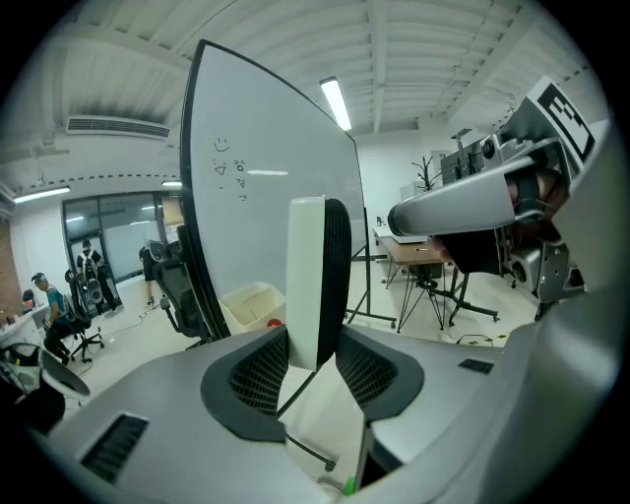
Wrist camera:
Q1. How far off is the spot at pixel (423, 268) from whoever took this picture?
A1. ~74.7 inches

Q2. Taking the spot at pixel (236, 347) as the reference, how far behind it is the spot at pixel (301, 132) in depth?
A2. ~17.4 inches

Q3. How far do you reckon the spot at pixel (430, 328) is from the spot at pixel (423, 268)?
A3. ~40.7 inches

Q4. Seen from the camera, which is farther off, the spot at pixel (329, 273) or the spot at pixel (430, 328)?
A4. the spot at pixel (430, 328)

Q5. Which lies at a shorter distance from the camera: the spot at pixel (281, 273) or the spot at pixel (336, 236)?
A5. the spot at pixel (336, 236)

